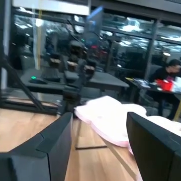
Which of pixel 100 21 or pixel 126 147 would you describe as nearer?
pixel 126 147

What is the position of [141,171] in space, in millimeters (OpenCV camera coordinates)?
(27, 43, 86)

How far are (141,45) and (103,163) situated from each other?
11.371 feet

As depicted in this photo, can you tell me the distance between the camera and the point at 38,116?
30.10 inches

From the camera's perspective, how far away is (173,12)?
10.820 ft

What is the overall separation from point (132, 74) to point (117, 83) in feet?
8.572

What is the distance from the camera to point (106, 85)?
118.2cm

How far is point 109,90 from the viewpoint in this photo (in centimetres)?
119.9

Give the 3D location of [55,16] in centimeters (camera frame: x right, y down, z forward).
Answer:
(-68.8, -144.9, 317.8)

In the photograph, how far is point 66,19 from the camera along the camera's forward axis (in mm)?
3205

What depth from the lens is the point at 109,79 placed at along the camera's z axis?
1310 mm

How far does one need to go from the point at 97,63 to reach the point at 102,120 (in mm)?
308

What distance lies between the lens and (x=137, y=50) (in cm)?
361.2

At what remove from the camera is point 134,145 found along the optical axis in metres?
0.093

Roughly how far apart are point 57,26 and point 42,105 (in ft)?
9.135

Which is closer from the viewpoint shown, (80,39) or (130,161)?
(130,161)
